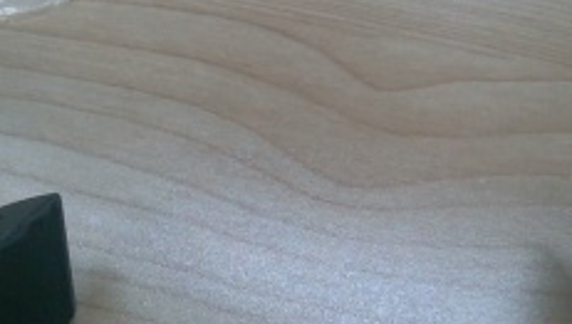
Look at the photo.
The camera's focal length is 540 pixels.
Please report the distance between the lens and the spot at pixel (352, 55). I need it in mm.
124 mm
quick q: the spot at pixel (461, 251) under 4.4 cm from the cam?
Nope
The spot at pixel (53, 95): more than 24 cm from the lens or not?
Nope
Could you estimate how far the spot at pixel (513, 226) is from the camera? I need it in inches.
4.1 in
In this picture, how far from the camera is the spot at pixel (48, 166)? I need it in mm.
110 mm
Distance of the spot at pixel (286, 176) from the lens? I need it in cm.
10.9 cm
